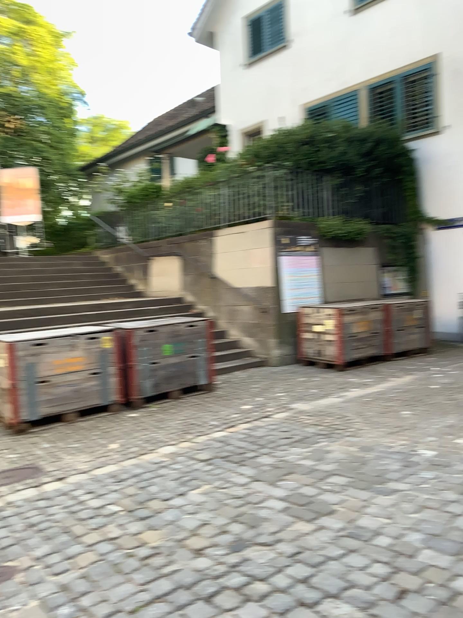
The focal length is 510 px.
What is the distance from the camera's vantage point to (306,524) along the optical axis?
2836 mm

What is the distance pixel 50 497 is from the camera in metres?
3.55

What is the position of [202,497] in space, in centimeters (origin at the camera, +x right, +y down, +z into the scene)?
(-18, 127, 335)

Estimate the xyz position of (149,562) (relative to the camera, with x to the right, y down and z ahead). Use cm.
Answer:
(-41, 132, 260)

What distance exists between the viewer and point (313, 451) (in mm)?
4047

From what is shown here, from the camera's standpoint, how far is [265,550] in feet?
8.49

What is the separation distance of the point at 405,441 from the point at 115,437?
2.64 metres

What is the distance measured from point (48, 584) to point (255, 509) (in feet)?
3.96

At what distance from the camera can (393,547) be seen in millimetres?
2500

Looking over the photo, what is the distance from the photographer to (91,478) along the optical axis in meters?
3.87

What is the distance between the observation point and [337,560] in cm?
243

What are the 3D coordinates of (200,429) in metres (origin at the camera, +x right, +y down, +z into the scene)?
(-0.29, 1.23, 4.96)

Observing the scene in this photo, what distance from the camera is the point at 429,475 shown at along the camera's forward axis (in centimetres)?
337

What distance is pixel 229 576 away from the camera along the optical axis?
2.38 m
